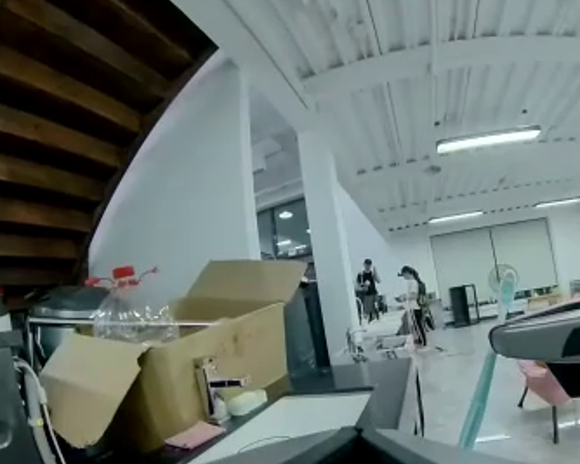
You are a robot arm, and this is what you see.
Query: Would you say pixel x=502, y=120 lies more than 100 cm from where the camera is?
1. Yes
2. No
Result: 1. Yes
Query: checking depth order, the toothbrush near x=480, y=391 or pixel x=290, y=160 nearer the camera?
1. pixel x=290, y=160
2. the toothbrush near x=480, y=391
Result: 2. the toothbrush near x=480, y=391
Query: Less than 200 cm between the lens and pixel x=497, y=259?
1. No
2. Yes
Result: 1. No
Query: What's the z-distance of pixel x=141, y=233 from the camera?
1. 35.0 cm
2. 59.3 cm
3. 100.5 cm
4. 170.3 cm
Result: 4. 170.3 cm
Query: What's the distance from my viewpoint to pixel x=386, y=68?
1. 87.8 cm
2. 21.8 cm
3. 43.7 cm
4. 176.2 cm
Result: 4. 176.2 cm
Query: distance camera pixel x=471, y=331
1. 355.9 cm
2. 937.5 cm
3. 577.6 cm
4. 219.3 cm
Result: 1. 355.9 cm
